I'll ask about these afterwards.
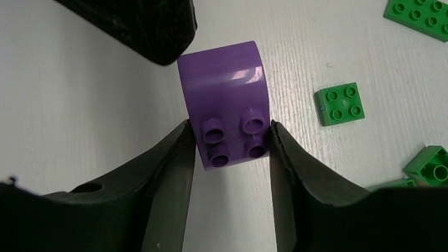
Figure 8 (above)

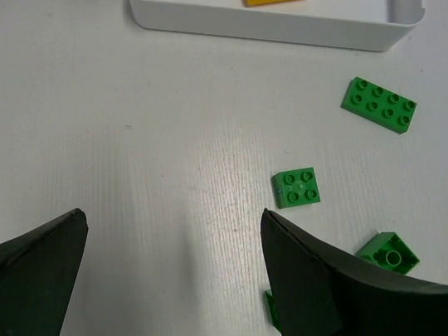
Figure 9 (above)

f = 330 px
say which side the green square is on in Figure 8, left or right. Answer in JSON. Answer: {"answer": "right"}
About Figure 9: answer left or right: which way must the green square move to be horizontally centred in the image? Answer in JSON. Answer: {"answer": "left"}
